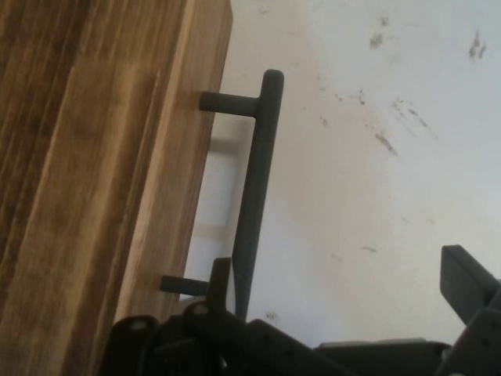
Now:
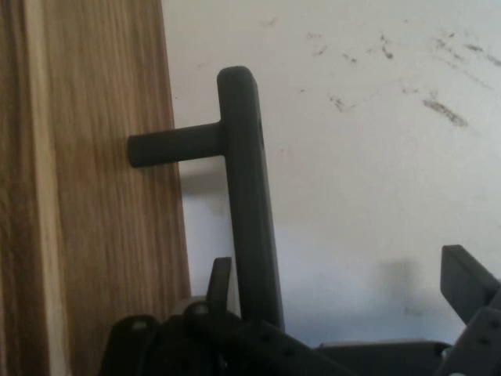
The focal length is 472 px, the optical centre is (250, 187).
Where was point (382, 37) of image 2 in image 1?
[360, 91]
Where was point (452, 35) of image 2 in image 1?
[401, 101]
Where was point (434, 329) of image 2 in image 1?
[347, 270]
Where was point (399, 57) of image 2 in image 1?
[368, 105]
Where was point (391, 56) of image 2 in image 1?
[363, 103]
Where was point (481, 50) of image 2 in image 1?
[416, 114]
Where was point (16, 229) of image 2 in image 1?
[159, 101]
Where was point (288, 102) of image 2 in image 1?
[294, 112]
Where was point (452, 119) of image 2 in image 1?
[389, 149]
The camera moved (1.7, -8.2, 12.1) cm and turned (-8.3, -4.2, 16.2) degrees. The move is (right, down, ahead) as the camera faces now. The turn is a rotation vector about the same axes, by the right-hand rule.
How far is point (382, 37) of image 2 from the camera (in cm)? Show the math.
Same point in image 1: (360, 91)
Lens distortion: small
With the camera's turn undone = (360, 91) rotated by (8.3, 4.2, -16.2) degrees = (359, -19)
Disparity in y = -19 - 37 = -56 px
Pixels from centre = -19 - 187 = -206 px
Depth = (focal length × move down - pixels from centre × move ahead) / disparity = (472 × (-8.2) - (-206) × 12.1) / (-56) = (-3870.4 - (-2492.6)) / (-56) = -1377.8 / (-56) = 24.6 cm
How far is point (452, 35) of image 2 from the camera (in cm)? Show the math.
Same point in image 1: (401, 101)
Lens distortion: small
With the camera's turn undone = (401, 101) rotated by (8.3, 4.2, -16.2) degrees = (405, -22)
Disparity in y = -22 - 35 = -57 px
Pixels from centre = -22 - 187 = -209 px
Depth = (focal length × move down - pixels from centre × move ahead) / disparity = (472 × (-8.2) - (-209) × 12.1) / (-57) = (-3870.4 - (-2528.9)) / (-57) = -1341.5 / (-57) = 23.5 cm
